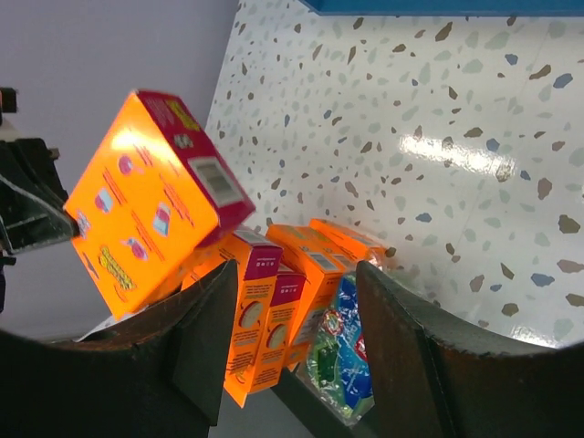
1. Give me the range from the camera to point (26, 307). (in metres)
around 0.73 m
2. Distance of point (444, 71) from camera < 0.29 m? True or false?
false
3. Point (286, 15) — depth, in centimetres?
around 63 cm
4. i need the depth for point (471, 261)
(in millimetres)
around 389 mm
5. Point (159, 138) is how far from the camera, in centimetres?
around 23 cm
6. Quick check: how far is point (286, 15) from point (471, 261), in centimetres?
around 52 cm
